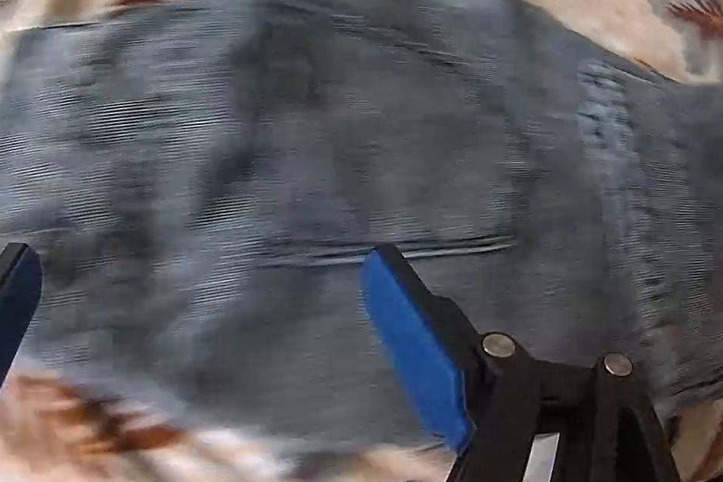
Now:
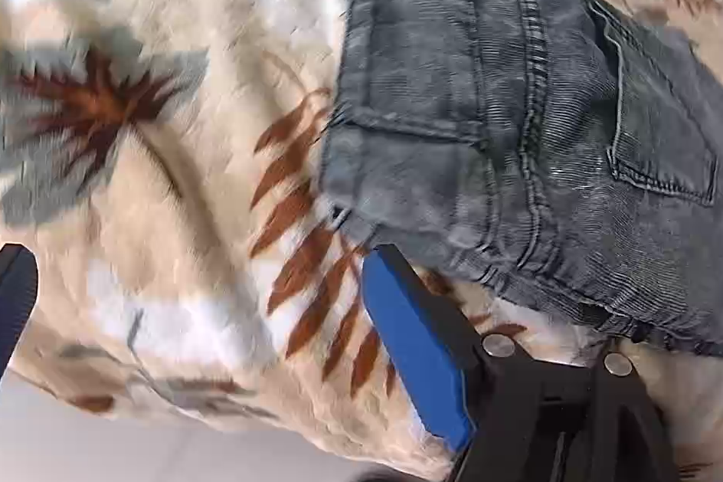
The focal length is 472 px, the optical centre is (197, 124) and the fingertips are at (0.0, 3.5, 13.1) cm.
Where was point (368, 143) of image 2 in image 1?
out of view
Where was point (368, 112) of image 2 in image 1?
out of view
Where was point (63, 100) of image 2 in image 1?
out of view
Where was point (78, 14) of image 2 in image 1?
out of view
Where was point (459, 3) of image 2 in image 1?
[80, 73]
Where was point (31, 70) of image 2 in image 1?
out of view
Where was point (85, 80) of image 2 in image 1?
out of view
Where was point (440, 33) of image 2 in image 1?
[48, 119]
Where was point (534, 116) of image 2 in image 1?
[130, 204]
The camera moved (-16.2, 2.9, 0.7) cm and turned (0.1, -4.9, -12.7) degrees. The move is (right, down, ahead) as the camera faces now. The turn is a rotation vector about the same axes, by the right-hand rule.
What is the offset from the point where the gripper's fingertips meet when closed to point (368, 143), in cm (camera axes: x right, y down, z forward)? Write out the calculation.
Match in image 1: out of view, so can't triangulate
Depth ≈ 16.8 cm
Right of the camera ≈ 6.4 cm
Down from the camera ≈ 0.7 cm
From the fingertips = (right, down, depth) − fingertips = (6.4, 0.7, 16.8) − (0.0, 3.5, 13.1) = (6.4, -2.8, 3.7) cm
Is that point where the fingertips would close? no
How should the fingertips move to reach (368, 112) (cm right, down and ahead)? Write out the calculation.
Match in image 1: out of view, so can't triangulate
Depth ≈ 18.3 cm
Right of the camera ≈ 6.9 cm
Down from the camera ≈ -0.5 cm
From the fingertips = (right, down, depth) − fingertips = (6.9, -0.5, 18.3) − (0.0, 3.5, 13.1) = (6.9, -4.0, 5.2) cm
Is that point where the fingertips would close? no
